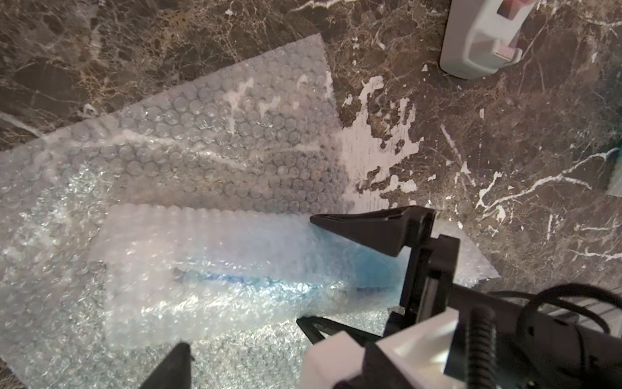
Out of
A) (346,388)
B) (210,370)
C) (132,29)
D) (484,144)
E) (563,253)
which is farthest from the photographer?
(563,253)

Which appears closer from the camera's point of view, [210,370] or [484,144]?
[210,370]

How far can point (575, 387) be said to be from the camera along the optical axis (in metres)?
0.141

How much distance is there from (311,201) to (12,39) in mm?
227

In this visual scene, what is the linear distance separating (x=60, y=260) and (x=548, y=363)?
298 millimetres

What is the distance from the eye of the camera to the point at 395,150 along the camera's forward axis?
0.927 ft

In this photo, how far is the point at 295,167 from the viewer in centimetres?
23.7

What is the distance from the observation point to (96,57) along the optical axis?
15.9 cm

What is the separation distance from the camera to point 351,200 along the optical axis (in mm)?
271

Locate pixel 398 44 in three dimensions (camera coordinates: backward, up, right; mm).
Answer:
(-259, 125, 76)

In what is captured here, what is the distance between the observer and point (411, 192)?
0.304 meters

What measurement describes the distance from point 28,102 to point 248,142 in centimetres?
14.2

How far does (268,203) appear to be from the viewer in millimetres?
232

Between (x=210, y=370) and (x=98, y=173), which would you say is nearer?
(x=98, y=173)

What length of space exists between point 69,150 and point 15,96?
0.127 ft

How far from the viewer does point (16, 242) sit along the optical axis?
0.155 meters

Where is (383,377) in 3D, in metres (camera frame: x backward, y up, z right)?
(-0.082, -0.052, 0.021)
